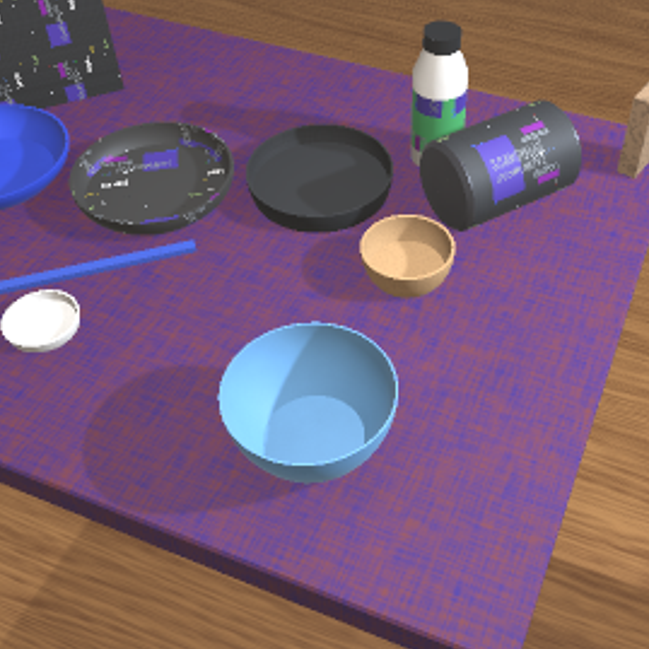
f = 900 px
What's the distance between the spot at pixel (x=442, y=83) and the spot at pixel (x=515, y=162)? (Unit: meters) 0.090m
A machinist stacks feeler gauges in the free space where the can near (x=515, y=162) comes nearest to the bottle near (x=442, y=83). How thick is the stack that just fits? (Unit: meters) 0.017m
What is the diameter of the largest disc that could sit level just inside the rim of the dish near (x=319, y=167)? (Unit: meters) 0.118m
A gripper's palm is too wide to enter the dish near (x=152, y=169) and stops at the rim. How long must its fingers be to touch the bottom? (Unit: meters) 0.018m
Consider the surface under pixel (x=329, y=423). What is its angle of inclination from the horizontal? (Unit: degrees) 0°
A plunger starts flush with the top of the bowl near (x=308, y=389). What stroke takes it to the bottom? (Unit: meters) 0.050m
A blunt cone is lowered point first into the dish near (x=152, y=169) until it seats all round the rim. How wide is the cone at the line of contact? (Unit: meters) 0.127m
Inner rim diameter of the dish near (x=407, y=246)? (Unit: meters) 0.065m
